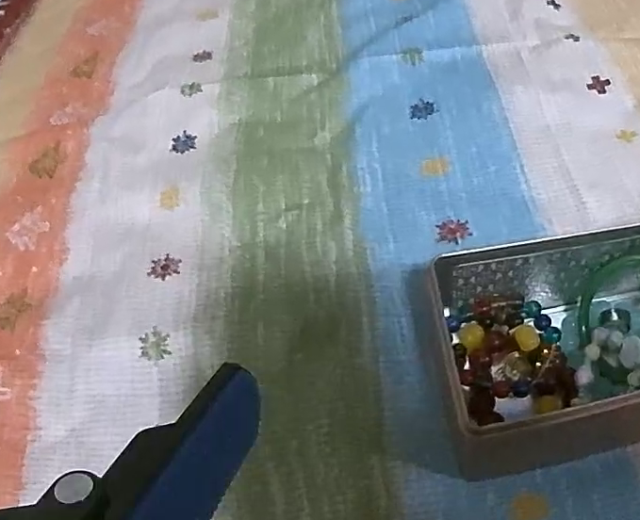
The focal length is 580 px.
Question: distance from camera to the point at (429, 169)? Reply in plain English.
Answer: Around 38.5 cm.

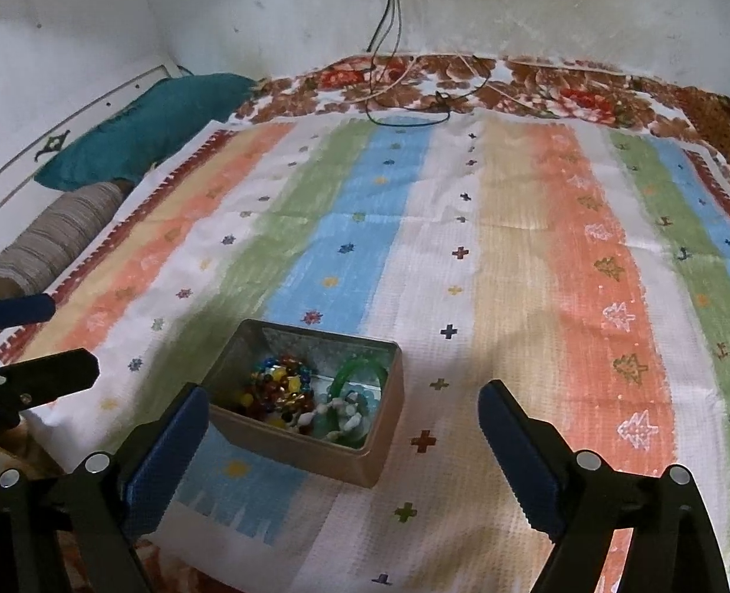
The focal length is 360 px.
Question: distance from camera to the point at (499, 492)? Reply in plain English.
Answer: Around 22.3 cm.

